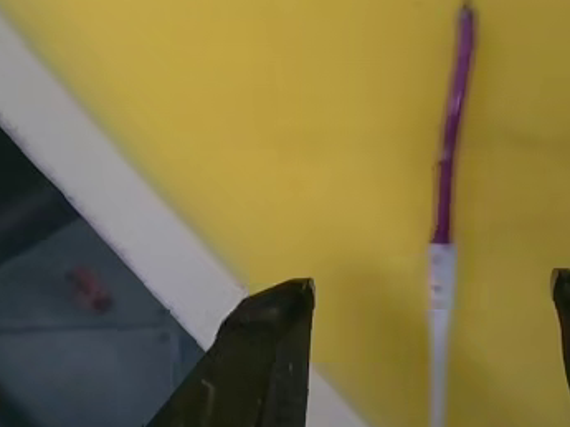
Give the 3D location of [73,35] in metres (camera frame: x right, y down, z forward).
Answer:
(-0.039, -0.034, 0.129)

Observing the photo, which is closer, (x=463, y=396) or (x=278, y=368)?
(x=278, y=368)

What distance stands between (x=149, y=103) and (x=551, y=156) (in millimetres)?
76

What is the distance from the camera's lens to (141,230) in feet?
0.444

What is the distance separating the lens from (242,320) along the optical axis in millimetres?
81

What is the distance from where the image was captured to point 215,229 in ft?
0.427

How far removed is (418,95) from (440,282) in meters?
0.035

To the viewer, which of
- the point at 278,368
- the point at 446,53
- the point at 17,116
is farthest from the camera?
the point at 17,116

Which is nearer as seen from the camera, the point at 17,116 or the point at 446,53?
the point at 446,53

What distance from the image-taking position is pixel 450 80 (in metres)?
0.112

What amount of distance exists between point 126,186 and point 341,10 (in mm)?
55

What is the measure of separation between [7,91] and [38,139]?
0.011 metres

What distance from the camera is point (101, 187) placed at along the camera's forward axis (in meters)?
0.136

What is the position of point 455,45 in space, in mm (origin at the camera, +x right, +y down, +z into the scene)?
(30, -30, 111)

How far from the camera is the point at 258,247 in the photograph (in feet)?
0.419

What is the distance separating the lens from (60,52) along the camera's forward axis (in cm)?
13.1

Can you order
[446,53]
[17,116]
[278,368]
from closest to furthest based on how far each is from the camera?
[278,368], [446,53], [17,116]

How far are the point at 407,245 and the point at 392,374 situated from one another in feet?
0.086

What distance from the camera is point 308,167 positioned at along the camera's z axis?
122 mm

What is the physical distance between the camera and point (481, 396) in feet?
0.396

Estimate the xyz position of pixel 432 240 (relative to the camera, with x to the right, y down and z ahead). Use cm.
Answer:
(2.7, 0.5, 11.7)

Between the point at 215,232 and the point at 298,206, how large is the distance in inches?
0.70

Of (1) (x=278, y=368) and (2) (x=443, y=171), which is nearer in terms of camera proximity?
(1) (x=278, y=368)
